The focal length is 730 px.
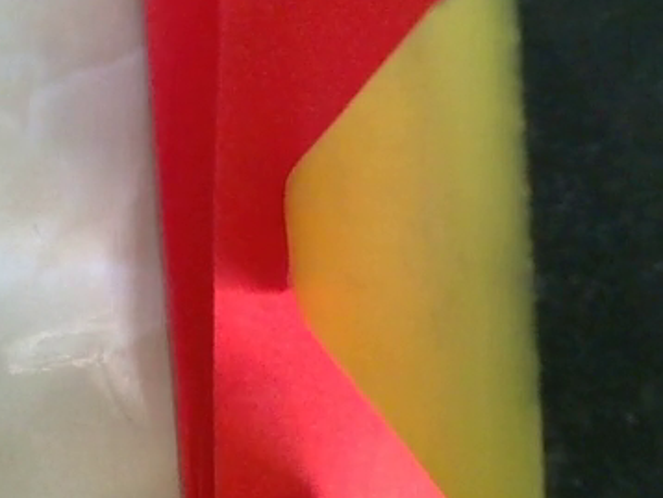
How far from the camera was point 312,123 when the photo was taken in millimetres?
95

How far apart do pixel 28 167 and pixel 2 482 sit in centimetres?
3.1

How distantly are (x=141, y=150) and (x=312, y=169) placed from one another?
19 mm

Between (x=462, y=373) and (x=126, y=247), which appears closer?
(x=462, y=373)

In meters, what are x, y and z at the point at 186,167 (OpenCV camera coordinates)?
(-0.016, -0.009, 0.081)

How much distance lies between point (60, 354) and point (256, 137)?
3.4cm

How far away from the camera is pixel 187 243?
0.268 feet

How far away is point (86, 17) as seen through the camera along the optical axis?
0.243 ft

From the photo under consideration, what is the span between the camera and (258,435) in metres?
0.089

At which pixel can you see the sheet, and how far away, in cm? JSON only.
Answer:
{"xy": [289, 104], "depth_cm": 9.2}

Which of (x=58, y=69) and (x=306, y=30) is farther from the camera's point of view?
(x=306, y=30)

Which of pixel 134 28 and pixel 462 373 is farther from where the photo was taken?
pixel 134 28

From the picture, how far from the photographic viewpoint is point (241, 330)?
0.087 meters

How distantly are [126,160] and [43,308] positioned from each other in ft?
0.059

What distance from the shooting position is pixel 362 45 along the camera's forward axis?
0.335 feet

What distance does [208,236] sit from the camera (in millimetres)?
83

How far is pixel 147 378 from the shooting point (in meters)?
0.080

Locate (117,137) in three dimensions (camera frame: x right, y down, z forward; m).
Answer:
(-0.023, -0.012, 0.077)
